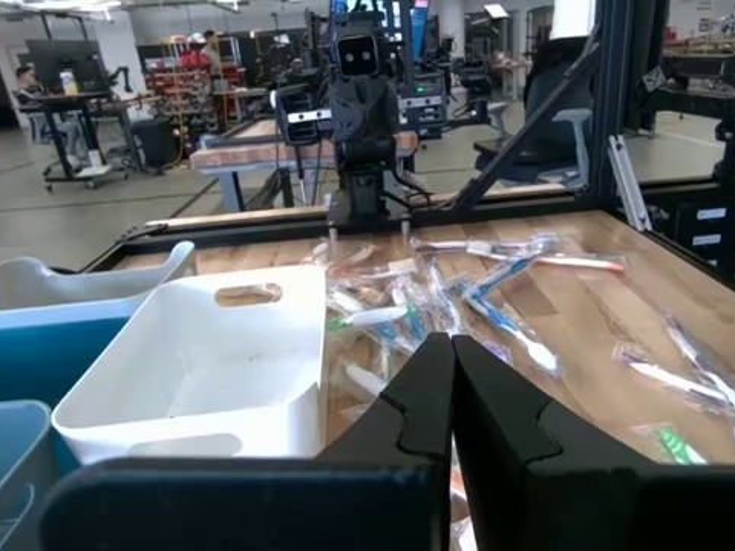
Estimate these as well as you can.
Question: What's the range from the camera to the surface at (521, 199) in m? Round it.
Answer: 0.79 m

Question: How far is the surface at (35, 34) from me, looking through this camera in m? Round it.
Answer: 4.59 m

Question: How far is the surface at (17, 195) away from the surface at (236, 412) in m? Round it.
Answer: 5.42 m

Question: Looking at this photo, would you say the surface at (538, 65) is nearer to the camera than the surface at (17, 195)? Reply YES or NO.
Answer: YES

